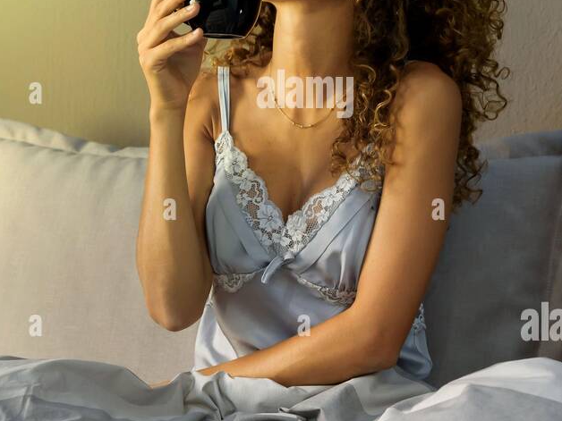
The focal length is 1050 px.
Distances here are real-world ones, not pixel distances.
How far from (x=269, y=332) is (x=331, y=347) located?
160 mm

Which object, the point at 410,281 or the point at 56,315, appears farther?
the point at 56,315

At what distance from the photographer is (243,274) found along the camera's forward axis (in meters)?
1.51

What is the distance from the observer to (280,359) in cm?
140

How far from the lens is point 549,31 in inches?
75.3

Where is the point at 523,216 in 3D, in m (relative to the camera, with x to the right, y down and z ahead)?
(0.38, 0.01, 1.64)

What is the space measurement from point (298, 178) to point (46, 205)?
480mm

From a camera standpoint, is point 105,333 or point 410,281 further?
point 105,333

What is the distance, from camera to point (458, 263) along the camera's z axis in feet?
5.33

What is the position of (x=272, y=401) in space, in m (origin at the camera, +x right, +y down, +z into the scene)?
(-0.01, 0.23, 1.31)

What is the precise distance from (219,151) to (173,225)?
0.16 metres

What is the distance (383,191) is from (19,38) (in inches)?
40.0

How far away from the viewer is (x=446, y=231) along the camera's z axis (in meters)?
1.57

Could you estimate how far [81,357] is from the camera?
1.72m

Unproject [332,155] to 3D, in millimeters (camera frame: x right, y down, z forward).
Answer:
(75, -80, 1512)

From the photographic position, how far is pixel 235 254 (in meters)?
1.50

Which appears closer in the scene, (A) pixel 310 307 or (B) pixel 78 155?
(A) pixel 310 307

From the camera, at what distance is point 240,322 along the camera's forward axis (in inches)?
60.7

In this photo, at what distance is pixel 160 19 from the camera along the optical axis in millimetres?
1340

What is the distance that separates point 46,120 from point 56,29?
19 cm

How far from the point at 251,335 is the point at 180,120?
33 cm
